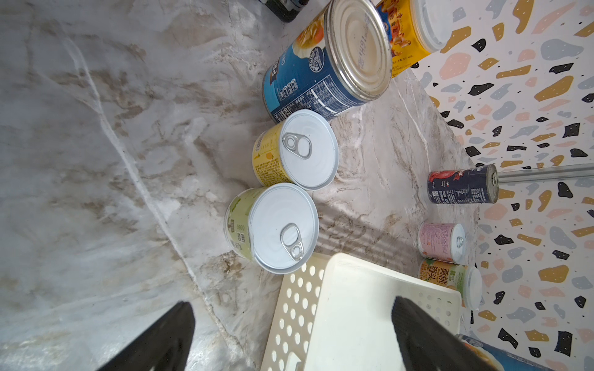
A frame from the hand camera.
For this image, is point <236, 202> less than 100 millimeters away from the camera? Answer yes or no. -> no
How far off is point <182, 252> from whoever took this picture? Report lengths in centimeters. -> roughly 19.1 centimeters
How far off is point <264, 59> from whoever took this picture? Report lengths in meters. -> roughly 0.247 meters
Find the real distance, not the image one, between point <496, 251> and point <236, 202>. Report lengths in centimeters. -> roughly 88.3 centimeters
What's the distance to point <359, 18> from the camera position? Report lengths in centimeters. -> roughly 17.6 centimeters
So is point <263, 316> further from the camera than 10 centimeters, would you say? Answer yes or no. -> yes
